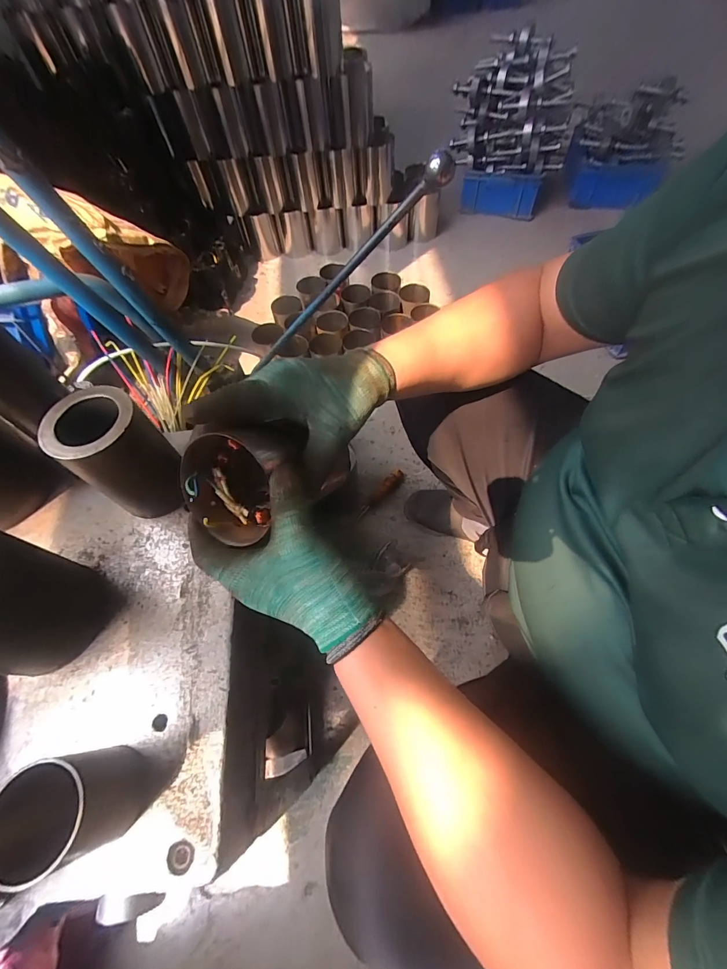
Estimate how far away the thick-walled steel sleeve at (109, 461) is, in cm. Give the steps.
Opposite edges: (48, 410), (181, 507)
Actual size ≈ 18.3 cm
Size in the image = √((181 - 48)² + (507 - 410)²) = 165 px
Focal length ≈ 390 px
Distance = focal length × actual size / size in the image = 390 × 18.3 / 165 = 43.3 cm
